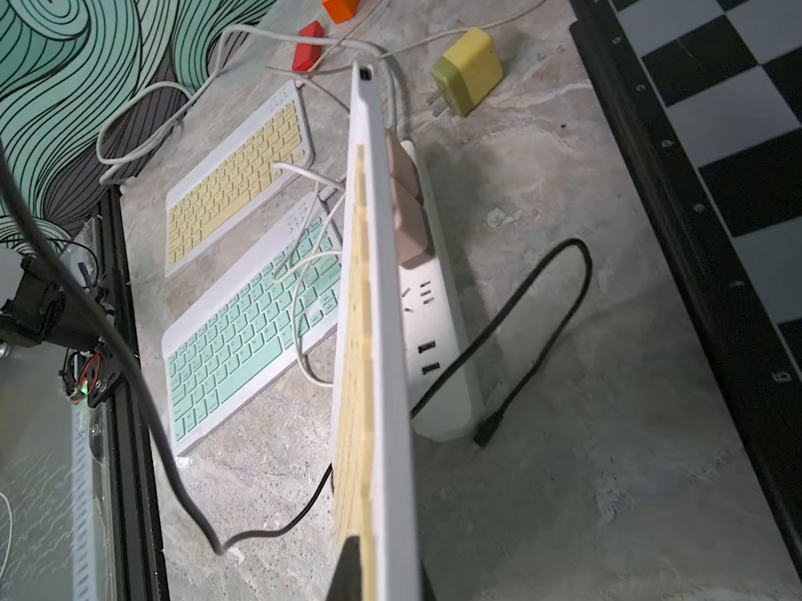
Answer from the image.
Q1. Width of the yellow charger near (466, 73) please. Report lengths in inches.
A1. Around 1.7 in, I'd say.

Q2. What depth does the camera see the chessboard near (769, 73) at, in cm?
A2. About 19.5 cm from the camera.

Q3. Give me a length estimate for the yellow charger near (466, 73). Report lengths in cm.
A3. close to 6.8 cm

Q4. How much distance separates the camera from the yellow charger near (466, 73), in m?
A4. I'd say 0.313 m.

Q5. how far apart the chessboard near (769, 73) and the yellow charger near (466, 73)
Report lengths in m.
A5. 0.179 m or so.

